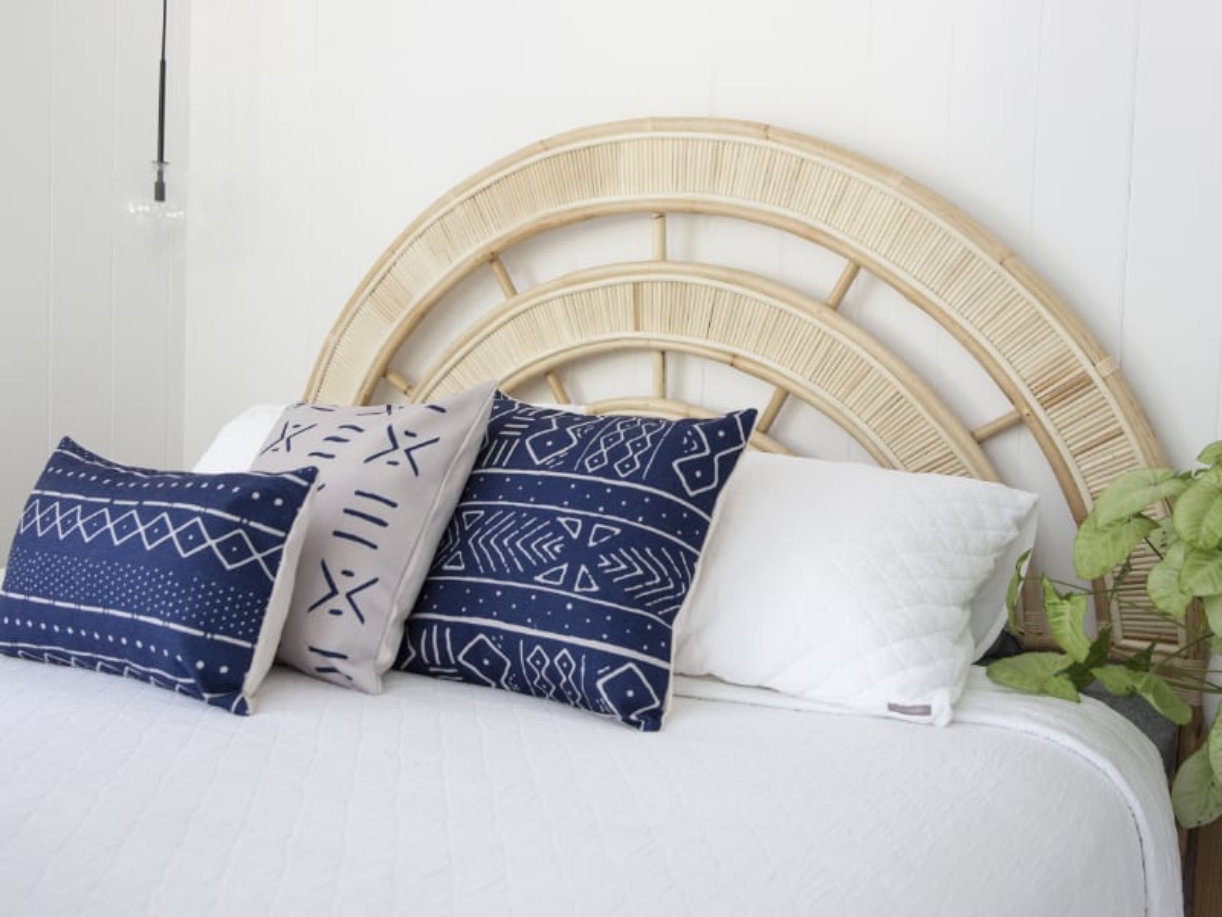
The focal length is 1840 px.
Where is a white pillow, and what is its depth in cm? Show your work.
Position in the image: (850, 584)
Edge pixels: (685, 605), (1011, 563)
Size in the image = √((1011 − 685)² + (605 − 563)²) = 329 px
Actual size ≈ 49.9 cm
Distance from the camera = focal length × actual size ÷ size in the image = 1840 × 49.9 ÷ 329 = 279.1 cm
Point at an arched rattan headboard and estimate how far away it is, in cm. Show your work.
Position in the image: (752, 303)
Edge pixels: (404, 236), (1125, 382)
Size in the image = √((1125 − 404)² + (382 − 236)²) = 736 px
Actual size ≈ 132.9 cm
Distance from the camera = focal length × actual size ÷ size in the image = 1840 × 132.9 ÷ 736 = 332.2 cm
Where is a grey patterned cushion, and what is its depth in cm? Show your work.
Position in the image: (370, 523)
Edge pixels: (324, 676), (404, 407)
Size in the image = √((404 − 324)² + (676 − 407)²) = 281 px
Actual size ≈ 42.3 cm
Distance from the camera = focal length × actual size ÷ size in the image = 1840 × 42.3 ÷ 281 = 277.0 cm
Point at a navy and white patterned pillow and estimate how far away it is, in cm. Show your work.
Position in the image: (573, 557)
Edge pixels: (472, 682), (735, 413)
Size in the image = √((735 − 472)² + (682 − 413)²) = 376 px
Actual size ≈ 55.6 cm
Distance from the camera = focal length × actual size ÷ size in the image = 1840 × 55.6 ÷ 376 = 272.1 cm
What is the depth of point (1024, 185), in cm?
316.6
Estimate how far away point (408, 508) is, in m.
2.782
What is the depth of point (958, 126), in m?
3.225
